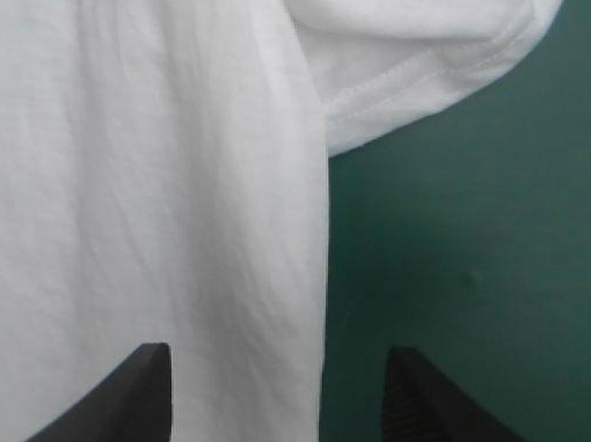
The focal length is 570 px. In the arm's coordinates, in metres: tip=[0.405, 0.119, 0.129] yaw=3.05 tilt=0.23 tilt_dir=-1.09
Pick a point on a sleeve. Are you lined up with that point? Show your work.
Sleeve: pixel (394, 53)
Spot straight below the gripper: (292, 329)
Error right in the image ~ 0.024 m
Error up in the image ~ 0.076 m
Image right, in the arm's axes = (cos(yaw), sin(yaw)) = (cos(3.05), sin(3.05)) = (-0.996, 0.091)
Image up, in the arm's axes = (-sin(yaw), cos(yaw)) = (-0.091, -0.996)
Move = error right * image right + error up * image up = 0.024 * (-0.996, 0.091) + 0.076 * (-0.091, -0.996) = (-0.031, -0.074) m
Target = tip + move = (0.405, 0.119) + (-0.031, -0.074) = (0.374, 0.045) m
Distance to move = sqrt((-0.031)**2 + (-0.074)**2) = 0.080 m
Lined up (within 0.02 m)? 0.080 >= 0.02, so no
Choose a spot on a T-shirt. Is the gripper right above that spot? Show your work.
T-shirt: pixel (116, 146)
Spot straight below the gripper: (292, 329)
Error right in the image ~ -0.053 m
Error up in the image ~ 0.048 m
Image right, in the arm's axes = (cos(yaw), sin(yaw)) = (cos(3.05), sin(3.05)) = (-0.996, 0.091)
Image up, in the arm's axes = (-sin(yaw), cos(yaw)) = (-0.091, -0.996)
Move = error right * image right + error up * image up = -0.053 * (-0.996, 0.091) + 0.048 * (-0.091, -0.996) = (0.048, -0.053) m
Target = tip + move = (0.405, 0.119) + (0.048, -0.053) = (0.453, 0.066) m
Distance to move = sqrt(0.048**2 + (-0.053)**2) = 0.072 m
Lined up (within 0.02 m)? 0.072 >= 0.02, so no
